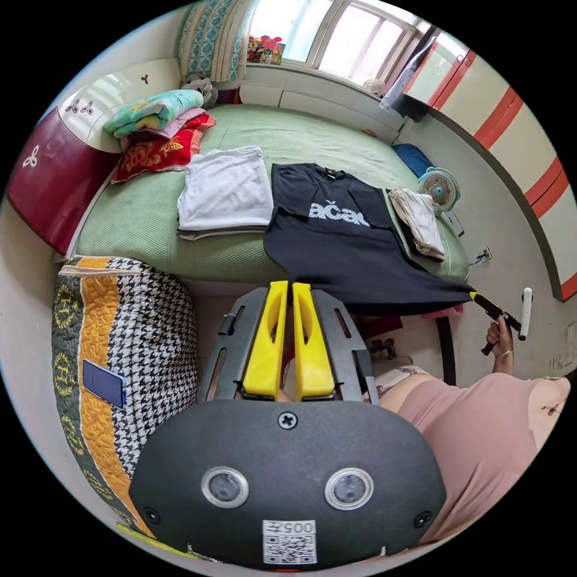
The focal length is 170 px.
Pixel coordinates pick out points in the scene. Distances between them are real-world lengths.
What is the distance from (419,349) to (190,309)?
61.34 inches

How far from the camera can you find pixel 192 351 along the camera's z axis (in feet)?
2.200

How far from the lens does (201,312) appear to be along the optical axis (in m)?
0.796

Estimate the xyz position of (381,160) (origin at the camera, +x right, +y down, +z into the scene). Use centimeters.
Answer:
(68.2, -99.9, 93.6)

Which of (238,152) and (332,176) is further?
(332,176)

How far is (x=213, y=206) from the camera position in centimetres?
41.3

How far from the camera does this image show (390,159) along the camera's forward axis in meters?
1.011

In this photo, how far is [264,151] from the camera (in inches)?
24.31

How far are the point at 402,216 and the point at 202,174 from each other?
2.668 ft

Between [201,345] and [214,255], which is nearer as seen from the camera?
[214,255]

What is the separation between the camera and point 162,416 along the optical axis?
322mm

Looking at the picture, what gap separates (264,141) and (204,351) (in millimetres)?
1122

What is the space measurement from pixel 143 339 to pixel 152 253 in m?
0.248

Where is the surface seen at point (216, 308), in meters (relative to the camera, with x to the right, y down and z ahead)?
(-0.395, 0.082, 0.834)

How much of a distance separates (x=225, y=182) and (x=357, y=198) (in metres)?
0.536

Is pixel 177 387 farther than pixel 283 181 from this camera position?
No

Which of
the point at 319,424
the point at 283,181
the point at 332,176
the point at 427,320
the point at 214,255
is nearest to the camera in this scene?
the point at 319,424

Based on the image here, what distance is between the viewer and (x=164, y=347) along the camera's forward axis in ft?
1.450

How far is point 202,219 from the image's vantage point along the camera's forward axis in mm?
397

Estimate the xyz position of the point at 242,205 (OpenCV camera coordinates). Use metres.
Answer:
(-0.147, -0.257, 0.453)

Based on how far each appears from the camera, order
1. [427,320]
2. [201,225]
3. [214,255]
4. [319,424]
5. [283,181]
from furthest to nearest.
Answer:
[427,320]
[283,181]
[214,255]
[201,225]
[319,424]

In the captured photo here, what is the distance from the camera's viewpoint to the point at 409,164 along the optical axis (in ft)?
3.488

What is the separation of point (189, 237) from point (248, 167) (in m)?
0.323
